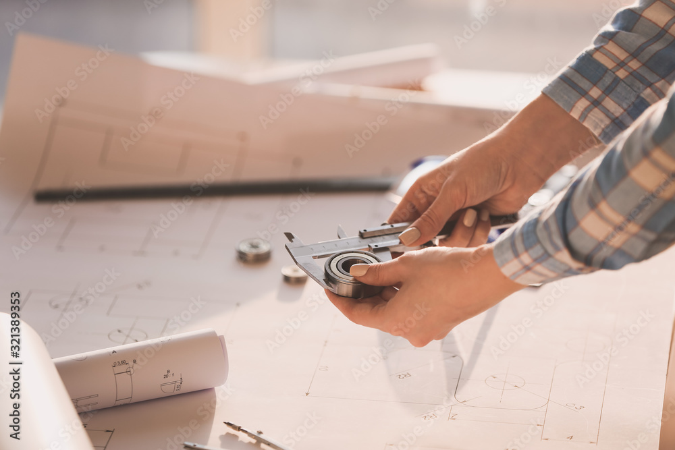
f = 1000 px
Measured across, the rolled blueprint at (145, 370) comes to 5.5 cm.
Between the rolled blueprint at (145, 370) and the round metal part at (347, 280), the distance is 21.1 cm.
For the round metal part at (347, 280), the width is 5.2 cm.
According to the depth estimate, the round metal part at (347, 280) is 95.1 cm from the camera.
